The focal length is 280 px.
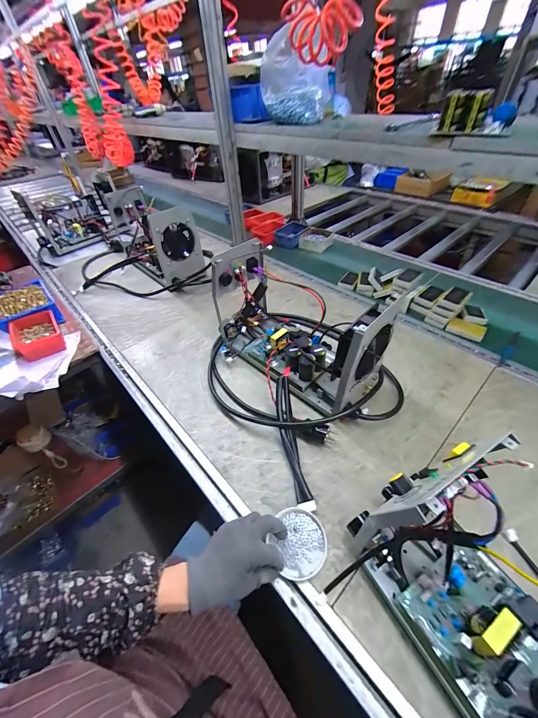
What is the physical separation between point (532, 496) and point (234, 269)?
0.675 meters

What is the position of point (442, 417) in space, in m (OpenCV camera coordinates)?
(0.346, 0.116, 0.551)

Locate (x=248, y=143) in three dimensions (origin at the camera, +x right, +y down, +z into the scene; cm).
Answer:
(-6.2, -65.5, 84.3)

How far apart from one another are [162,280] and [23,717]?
37.35 inches

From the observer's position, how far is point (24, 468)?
89.0cm

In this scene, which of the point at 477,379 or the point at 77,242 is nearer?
the point at 477,379

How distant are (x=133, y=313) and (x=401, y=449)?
2.644 ft

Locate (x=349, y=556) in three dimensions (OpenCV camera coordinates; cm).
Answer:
(11.5, 28.5, 39.8)

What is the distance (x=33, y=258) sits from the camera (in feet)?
3.886

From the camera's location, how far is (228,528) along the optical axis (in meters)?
0.382

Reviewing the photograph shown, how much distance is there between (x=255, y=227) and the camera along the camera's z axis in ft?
3.788

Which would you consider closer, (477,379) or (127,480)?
(477,379)

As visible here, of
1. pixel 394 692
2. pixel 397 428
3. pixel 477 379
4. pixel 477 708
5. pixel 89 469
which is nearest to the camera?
pixel 477 708

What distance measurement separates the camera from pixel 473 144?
19.56 inches

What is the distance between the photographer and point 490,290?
33.74 inches

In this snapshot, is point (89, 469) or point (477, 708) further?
point (89, 469)

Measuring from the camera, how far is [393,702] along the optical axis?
0.306m

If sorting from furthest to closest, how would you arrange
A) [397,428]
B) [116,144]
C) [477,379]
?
[116,144], [477,379], [397,428]

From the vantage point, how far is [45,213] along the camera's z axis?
3.972 ft

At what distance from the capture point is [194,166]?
1.820 meters

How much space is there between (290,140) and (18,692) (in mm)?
1048

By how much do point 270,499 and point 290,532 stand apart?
5.9 centimetres

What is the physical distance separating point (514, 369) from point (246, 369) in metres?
0.606
